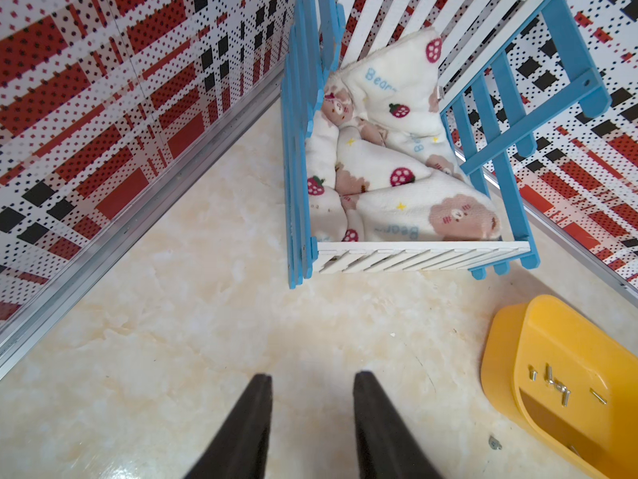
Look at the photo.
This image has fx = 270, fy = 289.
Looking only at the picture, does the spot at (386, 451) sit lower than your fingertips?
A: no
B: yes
B
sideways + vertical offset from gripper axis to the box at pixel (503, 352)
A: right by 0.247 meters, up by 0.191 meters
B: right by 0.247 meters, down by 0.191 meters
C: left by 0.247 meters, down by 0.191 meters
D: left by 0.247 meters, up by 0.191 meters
B
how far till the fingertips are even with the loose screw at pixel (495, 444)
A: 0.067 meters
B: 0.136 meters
B
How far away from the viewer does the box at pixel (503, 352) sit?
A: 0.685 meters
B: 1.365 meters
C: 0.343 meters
C
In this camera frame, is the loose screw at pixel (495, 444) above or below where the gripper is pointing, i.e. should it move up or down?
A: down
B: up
A
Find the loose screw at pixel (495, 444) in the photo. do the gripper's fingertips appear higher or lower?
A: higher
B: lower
A
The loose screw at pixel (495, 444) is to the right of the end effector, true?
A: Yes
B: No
A
